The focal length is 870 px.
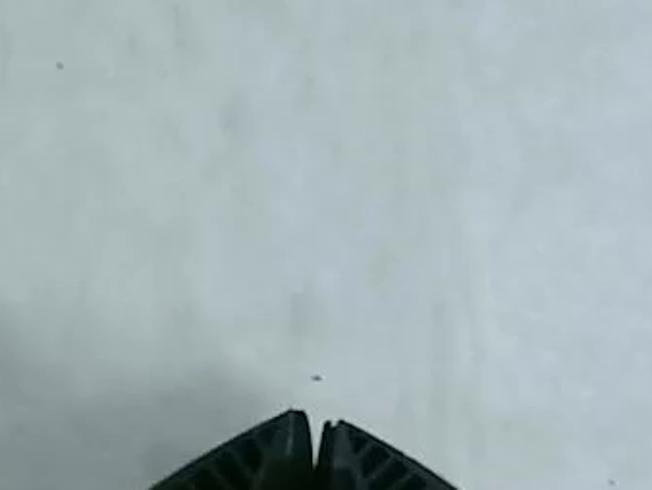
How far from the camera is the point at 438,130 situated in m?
0.150

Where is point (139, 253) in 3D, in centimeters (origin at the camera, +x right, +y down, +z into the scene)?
(-2.9, 0.1, 13.9)

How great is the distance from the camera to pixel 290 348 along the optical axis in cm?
14.1

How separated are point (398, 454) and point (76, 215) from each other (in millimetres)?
63

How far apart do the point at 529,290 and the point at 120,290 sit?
0.068m

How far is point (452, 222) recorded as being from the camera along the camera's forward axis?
0.148m

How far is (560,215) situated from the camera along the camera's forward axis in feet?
0.498

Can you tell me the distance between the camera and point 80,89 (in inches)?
5.53

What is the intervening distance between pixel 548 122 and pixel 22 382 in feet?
0.320

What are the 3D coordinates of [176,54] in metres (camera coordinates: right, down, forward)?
(-0.024, -0.031, 0.144)

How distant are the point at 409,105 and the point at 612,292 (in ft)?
0.159

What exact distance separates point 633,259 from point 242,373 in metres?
0.072

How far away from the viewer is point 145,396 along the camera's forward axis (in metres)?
0.136

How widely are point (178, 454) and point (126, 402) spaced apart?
11 millimetres

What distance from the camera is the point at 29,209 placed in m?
0.137

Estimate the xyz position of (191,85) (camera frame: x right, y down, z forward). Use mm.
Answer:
(-22, -26, 144)

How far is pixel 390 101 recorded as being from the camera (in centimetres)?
14.9

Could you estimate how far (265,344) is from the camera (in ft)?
0.460
